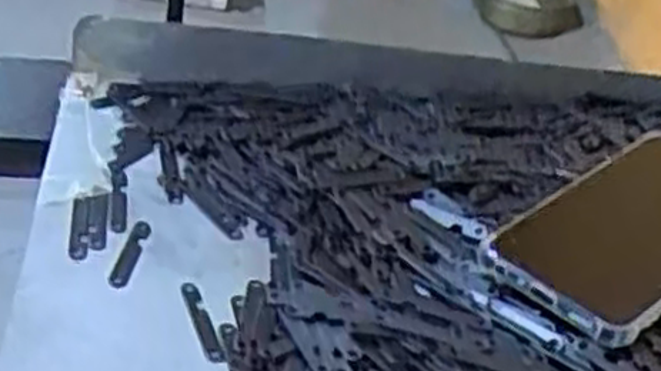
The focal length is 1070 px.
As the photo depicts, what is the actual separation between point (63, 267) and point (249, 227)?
101mm

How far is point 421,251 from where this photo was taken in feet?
1.746

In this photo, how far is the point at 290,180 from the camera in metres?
0.570

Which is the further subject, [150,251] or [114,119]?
[114,119]

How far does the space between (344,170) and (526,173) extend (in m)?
0.092

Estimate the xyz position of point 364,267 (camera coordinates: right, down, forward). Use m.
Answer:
(0.016, 0.039, 0.518)

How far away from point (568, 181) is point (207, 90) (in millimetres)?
216

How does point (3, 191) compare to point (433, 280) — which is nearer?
point (433, 280)

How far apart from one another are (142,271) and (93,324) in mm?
51

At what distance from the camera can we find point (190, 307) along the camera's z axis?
49.3 cm

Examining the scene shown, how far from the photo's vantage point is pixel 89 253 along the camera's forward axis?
0.504 meters

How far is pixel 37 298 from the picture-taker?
18.26 inches

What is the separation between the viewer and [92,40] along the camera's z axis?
63.8cm

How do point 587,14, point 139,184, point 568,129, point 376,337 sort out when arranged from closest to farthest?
point 376,337
point 139,184
point 568,129
point 587,14

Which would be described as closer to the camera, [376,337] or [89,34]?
[376,337]

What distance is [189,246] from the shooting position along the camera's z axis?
0.524 meters

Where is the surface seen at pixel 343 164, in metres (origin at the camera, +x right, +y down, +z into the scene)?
(0.006, -0.011, 0.581)

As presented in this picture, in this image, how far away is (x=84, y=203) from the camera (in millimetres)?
531

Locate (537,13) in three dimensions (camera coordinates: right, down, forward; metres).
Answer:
(0.500, -0.420, 2.741)

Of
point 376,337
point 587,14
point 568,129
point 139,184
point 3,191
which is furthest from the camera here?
point 587,14

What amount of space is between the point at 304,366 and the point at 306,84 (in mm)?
242

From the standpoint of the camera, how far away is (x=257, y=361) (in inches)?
18.02

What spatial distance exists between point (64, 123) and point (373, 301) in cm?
22.3
